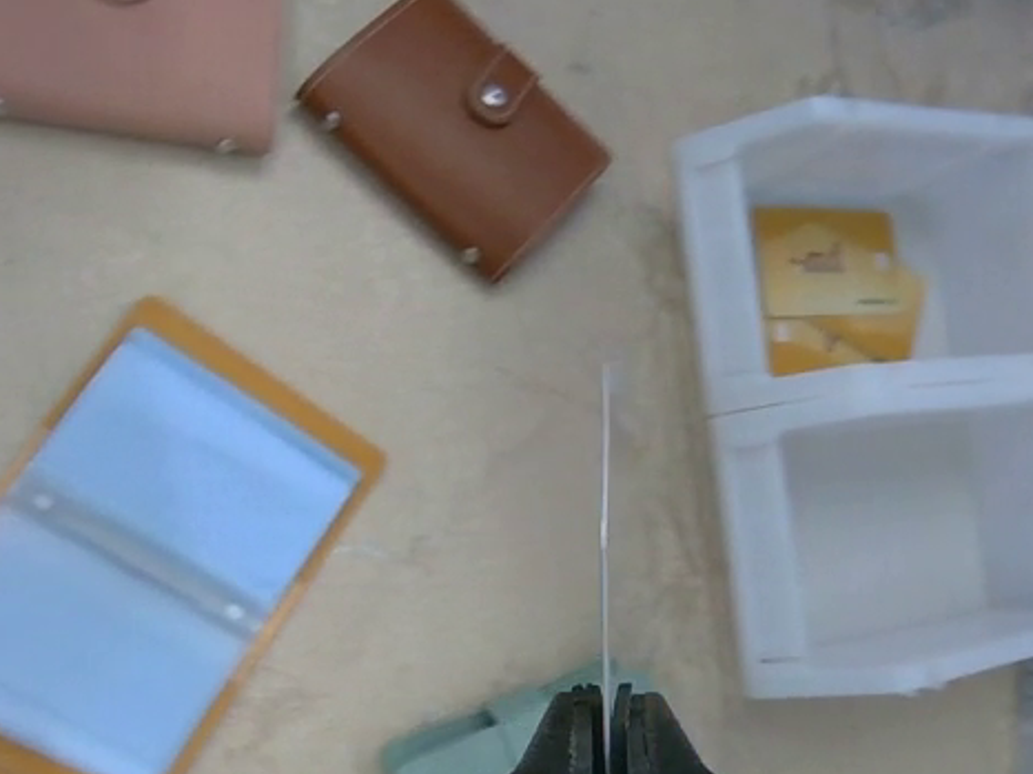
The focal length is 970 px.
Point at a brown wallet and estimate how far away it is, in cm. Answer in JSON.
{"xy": [431, 100], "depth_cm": 38.1}
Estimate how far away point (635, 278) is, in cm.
43.5
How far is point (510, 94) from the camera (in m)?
0.39
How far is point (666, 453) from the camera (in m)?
0.43
